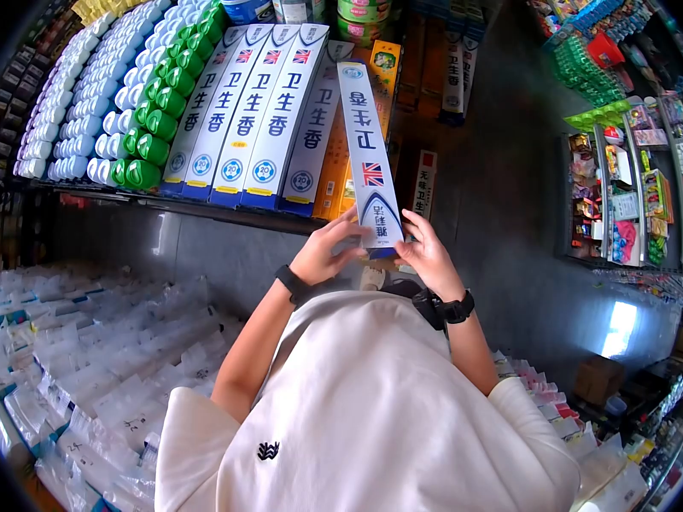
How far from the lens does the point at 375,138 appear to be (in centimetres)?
44.8

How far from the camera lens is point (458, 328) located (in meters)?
0.352

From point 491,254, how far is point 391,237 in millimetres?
1347

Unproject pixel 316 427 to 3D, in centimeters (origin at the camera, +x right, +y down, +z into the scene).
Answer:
(-2.1, 13.3, 17.2)

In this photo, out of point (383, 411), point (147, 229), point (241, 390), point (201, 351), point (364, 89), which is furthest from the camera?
point (147, 229)

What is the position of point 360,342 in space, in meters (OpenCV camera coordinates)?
(0.023, 0.103, 0.302)

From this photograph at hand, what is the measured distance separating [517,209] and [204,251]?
199.1cm

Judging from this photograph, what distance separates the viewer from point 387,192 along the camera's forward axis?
16.41 inches

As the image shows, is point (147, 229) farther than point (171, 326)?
Yes

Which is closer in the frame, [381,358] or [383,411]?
[383,411]

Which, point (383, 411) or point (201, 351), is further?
point (201, 351)

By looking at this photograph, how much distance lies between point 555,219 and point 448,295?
1.665 m

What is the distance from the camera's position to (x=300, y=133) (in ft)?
1.749

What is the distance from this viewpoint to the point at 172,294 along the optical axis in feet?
3.555

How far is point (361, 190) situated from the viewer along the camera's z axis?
40.7 centimetres

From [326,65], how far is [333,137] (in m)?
0.209

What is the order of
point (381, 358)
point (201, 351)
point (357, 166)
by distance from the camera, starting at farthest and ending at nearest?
point (201, 351), point (357, 166), point (381, 358)

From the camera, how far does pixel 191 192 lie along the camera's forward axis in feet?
1.566

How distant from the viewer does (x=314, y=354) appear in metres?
0.271

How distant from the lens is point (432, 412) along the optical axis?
7.36 inches

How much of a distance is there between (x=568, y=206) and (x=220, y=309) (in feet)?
7.493

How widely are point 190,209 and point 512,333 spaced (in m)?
1.892

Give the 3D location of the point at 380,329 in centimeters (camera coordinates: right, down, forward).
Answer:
(5.4, 10.3, 35.5)
